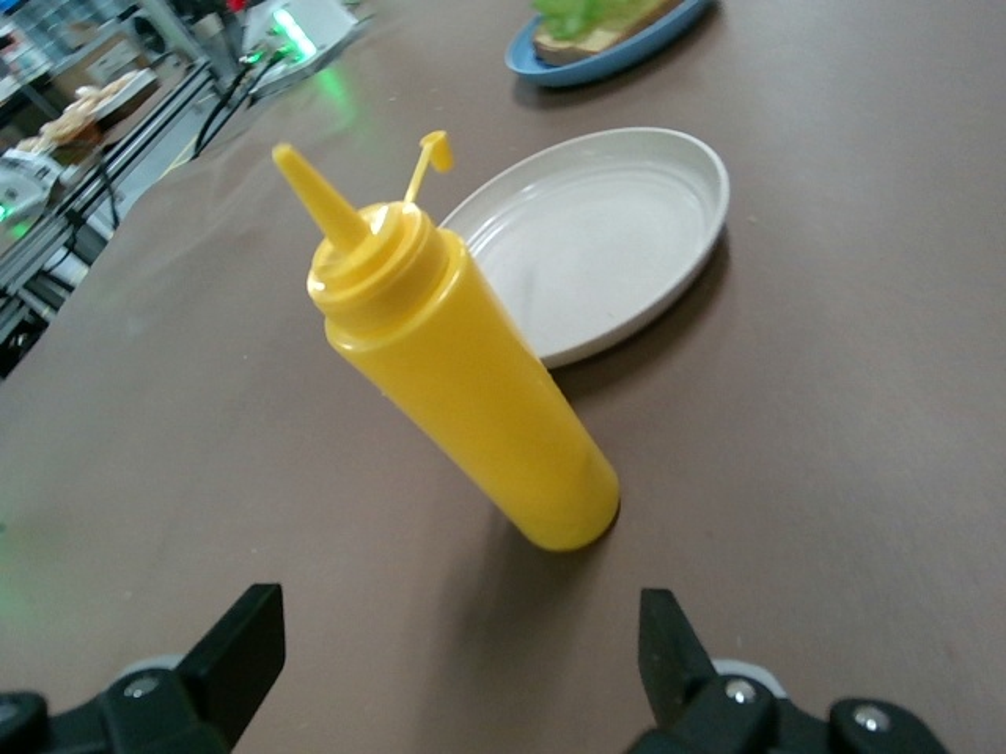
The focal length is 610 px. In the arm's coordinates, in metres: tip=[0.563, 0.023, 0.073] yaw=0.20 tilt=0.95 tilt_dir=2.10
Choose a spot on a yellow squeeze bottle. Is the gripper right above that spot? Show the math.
Yellow squeeze bottle: pixel (456, 384)
Going straight down, the gripper lands at: (569, 683)
Error right in the picture ≈ 0.015 m (measured in the arm's xy plane; from this camera angle, the point appears left of the landing spot)
Error up in the picture ≈ 0.043 m
Picture right, in the arm's axes = (cos(yaw), sin(yaw)) = (cos(0.20), sin(0.20)) = (0.980, 0.199)
Picture up, in the arm's axes = (-sin(yaw), cos(yaw)) = (-0.199, 0.980)
Move = error right * picture right + error up * picture up = 0.015 * (0.980, 0.199) + 0.043 * (-0.199, 0.980) = (0.006, 0.045) m
New position = tip + move = (0.563, 0.023) + (0.006, 0.045) = (0.569, 0.068) m
Length of the move = sqrt(0.006^2 + 0.045^2) = 0.045 m
Lined up (within 0.02 m)? 0.045 >= 0.02, so no
